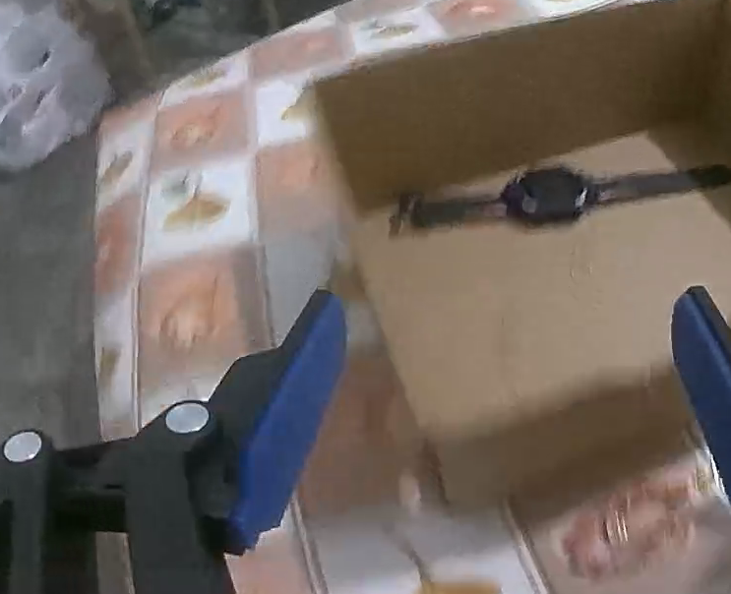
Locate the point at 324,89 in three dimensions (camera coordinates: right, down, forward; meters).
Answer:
(-0.026, -0.114, 0.326)

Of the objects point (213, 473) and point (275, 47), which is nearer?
point (213, 473)

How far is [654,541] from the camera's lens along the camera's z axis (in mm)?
249

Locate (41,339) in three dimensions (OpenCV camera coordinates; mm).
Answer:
(-601, 111, 1006)

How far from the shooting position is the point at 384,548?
0.912ft

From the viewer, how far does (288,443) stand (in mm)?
95

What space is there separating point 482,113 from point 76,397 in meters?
0.852

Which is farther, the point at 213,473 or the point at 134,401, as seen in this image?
the point at 134,401

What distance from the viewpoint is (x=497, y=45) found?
12.89 inches

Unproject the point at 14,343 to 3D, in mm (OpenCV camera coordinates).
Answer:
(-671, 128, 1012)

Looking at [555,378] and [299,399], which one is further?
[555,378]

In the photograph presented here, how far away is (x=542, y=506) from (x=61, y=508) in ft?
0.800

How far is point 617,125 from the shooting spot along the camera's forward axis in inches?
15.61

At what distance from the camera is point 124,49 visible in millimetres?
1428

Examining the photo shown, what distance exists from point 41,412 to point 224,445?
1011mm

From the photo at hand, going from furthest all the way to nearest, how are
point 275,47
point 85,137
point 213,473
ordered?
point 85,137, point 275,47, point 213,473

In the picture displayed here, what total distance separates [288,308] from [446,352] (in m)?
0.102

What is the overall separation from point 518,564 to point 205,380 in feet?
0.648

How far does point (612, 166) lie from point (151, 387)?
0.341 metres

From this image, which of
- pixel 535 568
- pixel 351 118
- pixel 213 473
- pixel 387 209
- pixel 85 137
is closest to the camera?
pixel 213 473

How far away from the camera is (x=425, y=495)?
0.953 ft

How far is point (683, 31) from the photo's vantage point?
34.1 centimetres

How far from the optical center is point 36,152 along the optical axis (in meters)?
1.268
